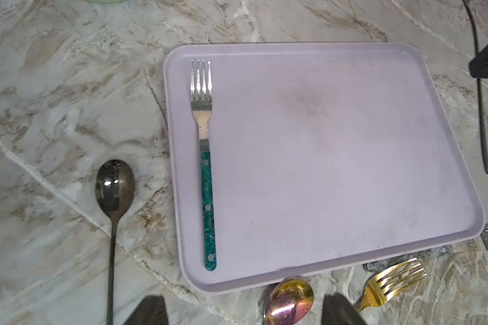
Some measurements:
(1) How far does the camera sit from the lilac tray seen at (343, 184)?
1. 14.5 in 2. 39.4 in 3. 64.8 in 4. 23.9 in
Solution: 1
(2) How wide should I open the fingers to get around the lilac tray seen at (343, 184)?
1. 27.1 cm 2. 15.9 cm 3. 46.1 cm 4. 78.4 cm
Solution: 1
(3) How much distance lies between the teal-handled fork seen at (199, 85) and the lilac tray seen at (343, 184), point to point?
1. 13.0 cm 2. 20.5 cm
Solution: 2
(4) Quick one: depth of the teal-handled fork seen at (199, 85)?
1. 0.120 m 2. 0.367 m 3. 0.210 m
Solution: 2
